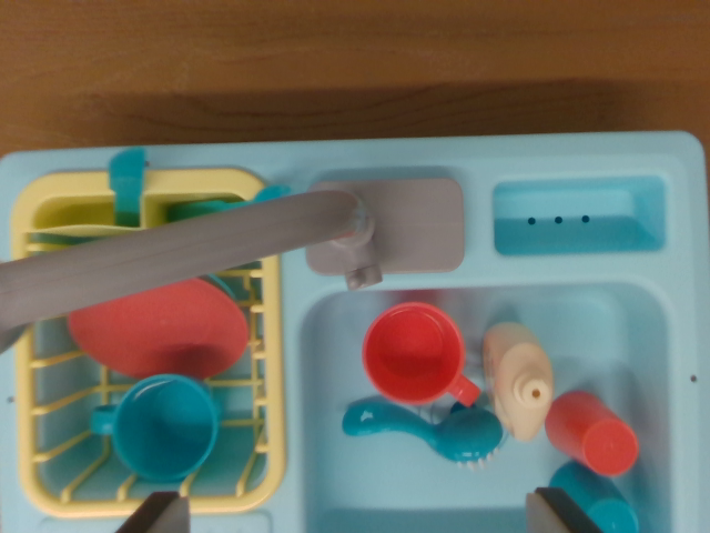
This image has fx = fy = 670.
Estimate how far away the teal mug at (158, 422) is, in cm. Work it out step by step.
True size ≈ 5.9 cm
Edge pixels: (135, 385), (189, 474)
Size in pixels = √((189 - 135)² + (474 - 385)²) = 104 px
Depth = focal length × true size / size in pixels = 670 × 5.9 / 104 = 38.0 cm
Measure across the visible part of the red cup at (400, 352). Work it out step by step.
True size ≈ 5.8 cm
Edge pixels: (362, 352), (464, 354)
Size in pixels = √((464 - 362)² + (354 - 352)²) = 102 px
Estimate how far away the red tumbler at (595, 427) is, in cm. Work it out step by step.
True size ≈ 3.4 cm
Edge pixels: (576, 459), (607, 409)
Size in pixels = √((607 - 576)² + (459 - 409)²) = 59 px
Depth = focal length × true size / size in pixels = 670 × 3.4 / 59 = 38.6 cm
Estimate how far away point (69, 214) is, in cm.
38.9
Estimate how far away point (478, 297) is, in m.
0.425
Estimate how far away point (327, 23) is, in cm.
46.9
